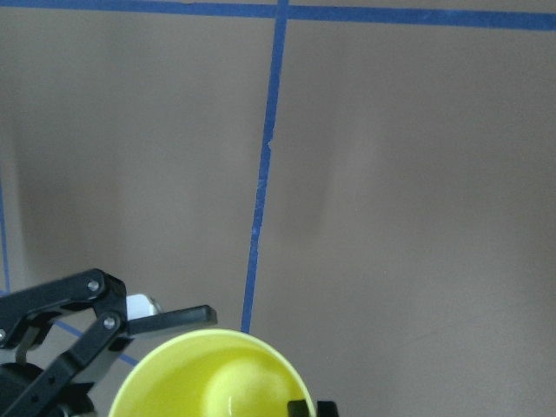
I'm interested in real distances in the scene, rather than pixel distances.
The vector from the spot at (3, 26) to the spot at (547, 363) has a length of 636mm.
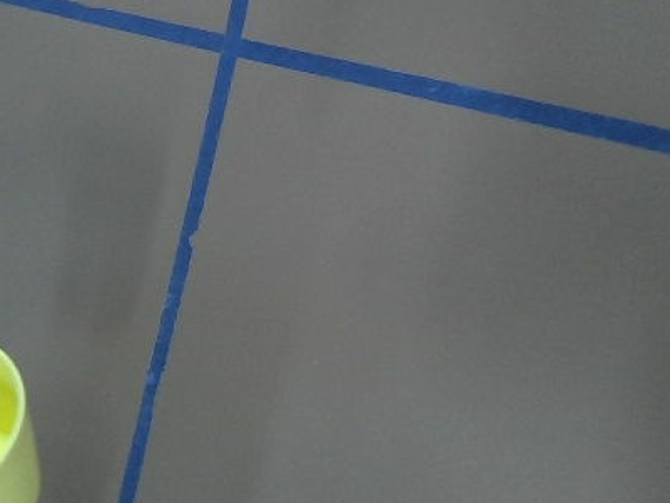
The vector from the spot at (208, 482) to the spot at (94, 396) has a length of 83mm.
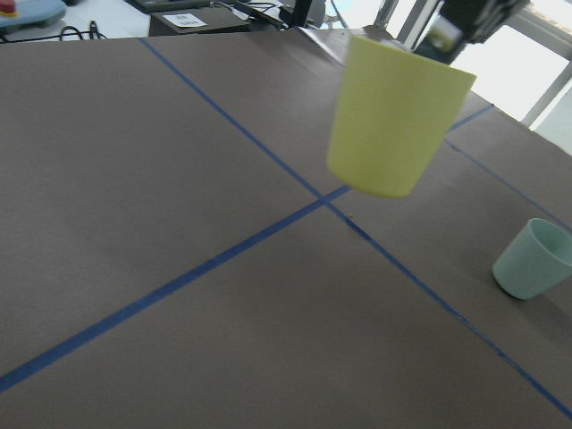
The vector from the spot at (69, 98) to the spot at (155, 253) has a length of 244mm.
